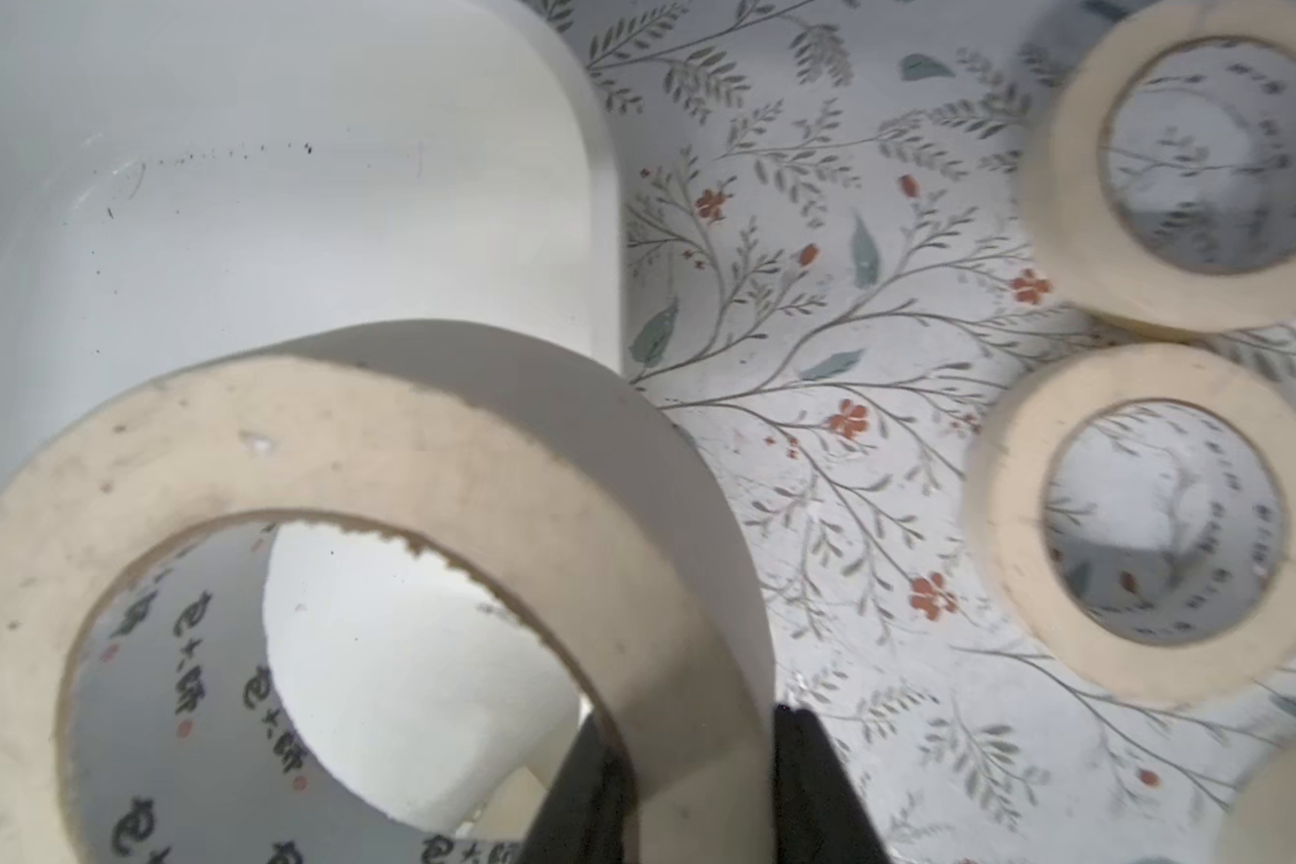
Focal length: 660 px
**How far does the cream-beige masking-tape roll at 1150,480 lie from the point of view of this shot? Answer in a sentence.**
From the lens, the cream-beige masking-tape roll at 1150,480 is about 26.8 cm away.

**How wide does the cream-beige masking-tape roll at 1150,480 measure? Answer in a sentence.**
A grasp on the cream-beige masking-tape roll at 1150,480 requires a jaw opening of about 11.7 cm.

